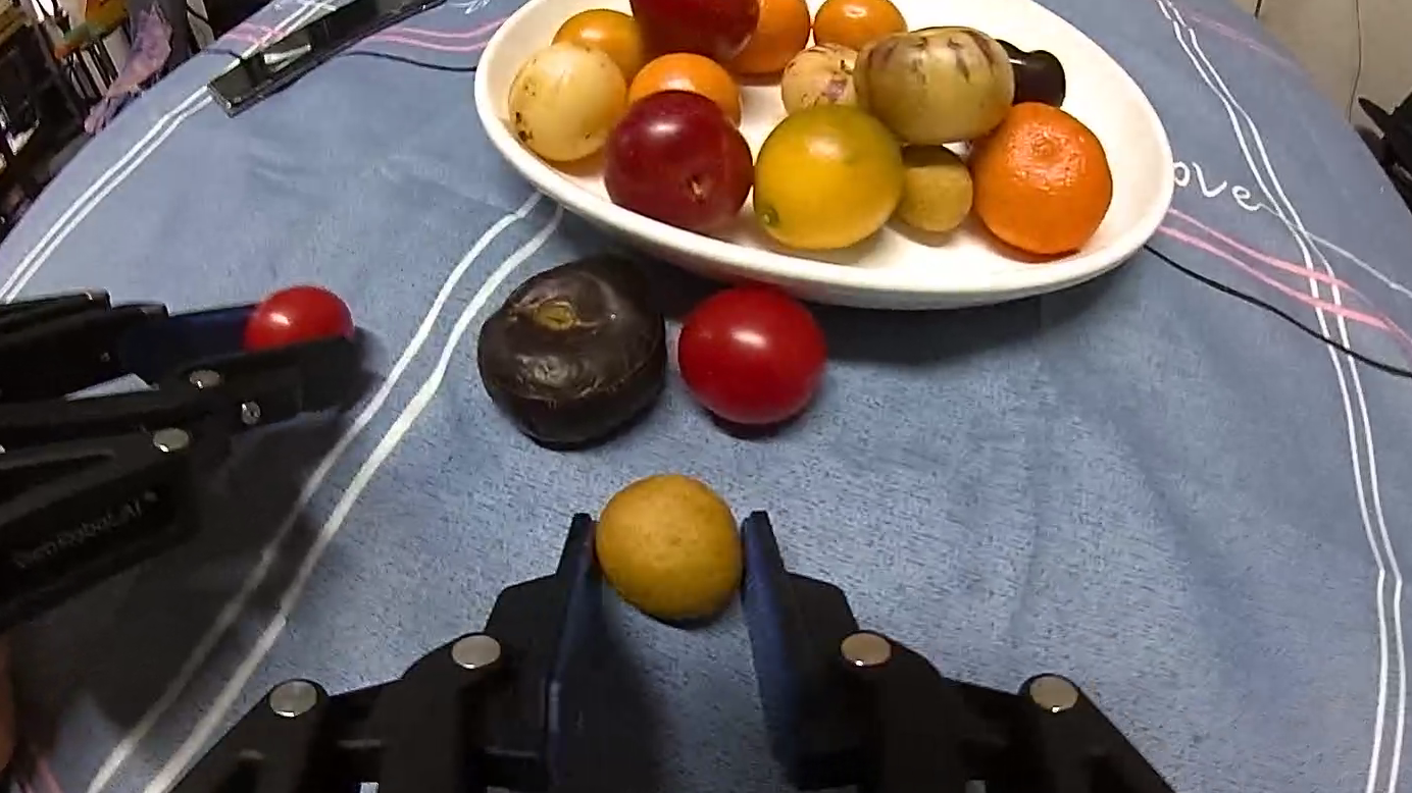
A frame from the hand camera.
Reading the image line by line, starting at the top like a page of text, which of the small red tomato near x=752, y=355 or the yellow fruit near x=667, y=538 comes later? the yellow fruit
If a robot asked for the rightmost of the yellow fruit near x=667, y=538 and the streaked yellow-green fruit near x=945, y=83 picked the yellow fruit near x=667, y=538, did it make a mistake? yes
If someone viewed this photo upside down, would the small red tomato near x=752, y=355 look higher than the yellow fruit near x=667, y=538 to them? no
